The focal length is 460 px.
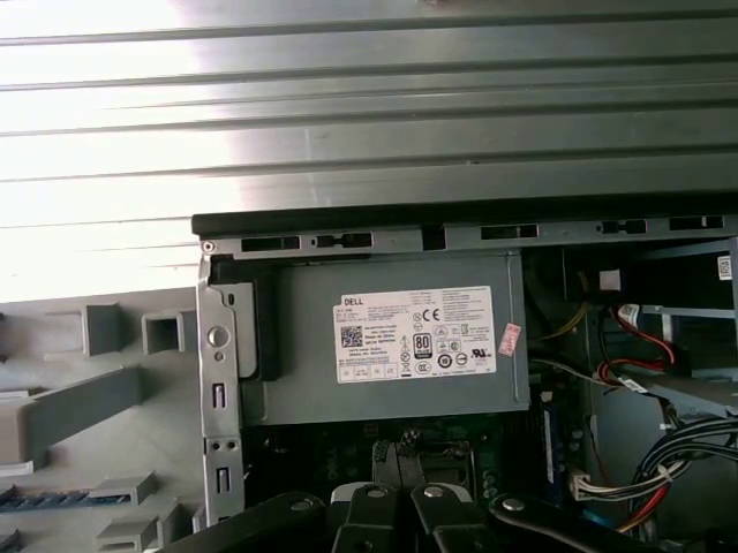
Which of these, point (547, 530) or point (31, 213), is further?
point (31, 213)

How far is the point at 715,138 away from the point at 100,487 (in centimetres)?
58.3

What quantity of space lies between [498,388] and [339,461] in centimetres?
18.3

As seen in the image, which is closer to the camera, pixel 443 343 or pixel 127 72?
pixel 443 343

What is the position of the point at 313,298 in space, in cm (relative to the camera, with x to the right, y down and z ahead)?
(-2.6, 0.8, 22.1)

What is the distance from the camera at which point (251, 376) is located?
0.209 metres

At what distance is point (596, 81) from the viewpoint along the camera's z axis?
38.8 centimetres

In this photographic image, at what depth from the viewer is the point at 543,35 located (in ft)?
1.275

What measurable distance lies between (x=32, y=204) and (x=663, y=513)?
58.6cm

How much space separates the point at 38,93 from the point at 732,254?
0.504 metres

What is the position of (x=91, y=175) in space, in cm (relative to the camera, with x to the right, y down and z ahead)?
(-23.0, -9.0, 37.9)

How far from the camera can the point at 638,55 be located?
1.279ft

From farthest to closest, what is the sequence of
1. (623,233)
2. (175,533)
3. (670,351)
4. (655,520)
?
1. (175,533)
2. (655,520)
3. (670,351)
4. (623,233)

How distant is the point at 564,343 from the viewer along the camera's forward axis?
37.0 cm

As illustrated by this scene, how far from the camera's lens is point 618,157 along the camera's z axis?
0.386 metres

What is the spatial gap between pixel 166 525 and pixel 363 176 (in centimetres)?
30.8

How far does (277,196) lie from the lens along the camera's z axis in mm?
380

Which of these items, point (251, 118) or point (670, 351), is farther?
point (251, 118)

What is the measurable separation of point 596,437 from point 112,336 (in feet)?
1.306

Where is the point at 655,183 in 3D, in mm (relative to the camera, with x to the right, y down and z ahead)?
(246, -84, 386)

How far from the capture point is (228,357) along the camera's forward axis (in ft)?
0.679

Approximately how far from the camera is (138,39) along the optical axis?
0.382 meters

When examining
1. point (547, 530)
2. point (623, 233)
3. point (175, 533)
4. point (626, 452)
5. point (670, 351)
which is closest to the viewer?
point (547, 530)
